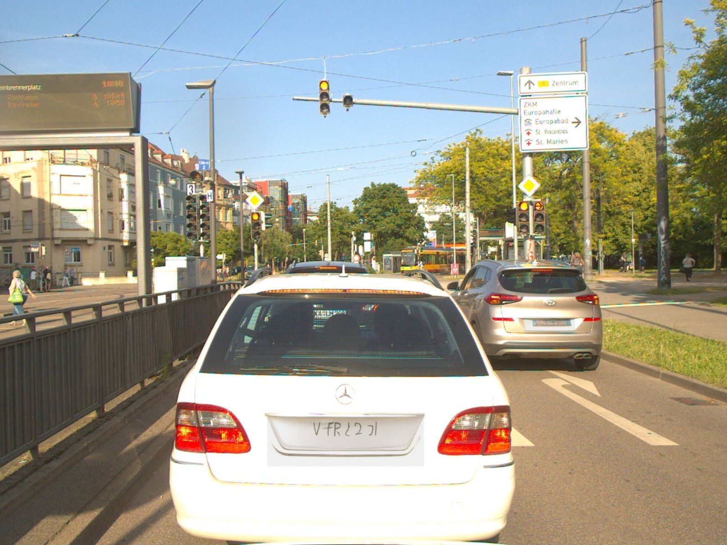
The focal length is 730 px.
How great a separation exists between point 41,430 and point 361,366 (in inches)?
110

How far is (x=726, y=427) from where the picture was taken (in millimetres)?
7307

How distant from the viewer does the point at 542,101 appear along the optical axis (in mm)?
19077

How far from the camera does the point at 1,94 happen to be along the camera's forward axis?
8.21m

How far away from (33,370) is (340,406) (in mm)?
2607

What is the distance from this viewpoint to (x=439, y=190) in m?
69.1

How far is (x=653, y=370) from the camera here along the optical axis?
10839mm

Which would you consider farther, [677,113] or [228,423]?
[677,113]

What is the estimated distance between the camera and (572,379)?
1019 centimetres

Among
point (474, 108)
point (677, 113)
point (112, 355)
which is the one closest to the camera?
point (112, 355)

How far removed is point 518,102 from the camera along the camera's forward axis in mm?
18949

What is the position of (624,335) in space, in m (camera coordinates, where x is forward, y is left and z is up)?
(14.69, -5.18, -1.19)

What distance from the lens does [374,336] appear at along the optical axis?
355 cm

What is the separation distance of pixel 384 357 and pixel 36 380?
2.70 metres

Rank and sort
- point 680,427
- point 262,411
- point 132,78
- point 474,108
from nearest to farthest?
point 262,411 < point 680,427 < point 132,78 < point 474,108

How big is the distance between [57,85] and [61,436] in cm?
436

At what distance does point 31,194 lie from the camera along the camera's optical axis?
7329 centimetres

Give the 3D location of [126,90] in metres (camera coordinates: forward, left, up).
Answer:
(8.28, 2.70, 1.98)

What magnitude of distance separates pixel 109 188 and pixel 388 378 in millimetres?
80185

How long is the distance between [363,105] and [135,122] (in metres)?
11.4

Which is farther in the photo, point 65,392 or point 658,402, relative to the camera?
point 658,402

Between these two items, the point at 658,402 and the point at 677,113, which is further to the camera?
the point at 677,113

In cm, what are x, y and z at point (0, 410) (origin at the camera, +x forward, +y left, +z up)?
(436, 218, -79)
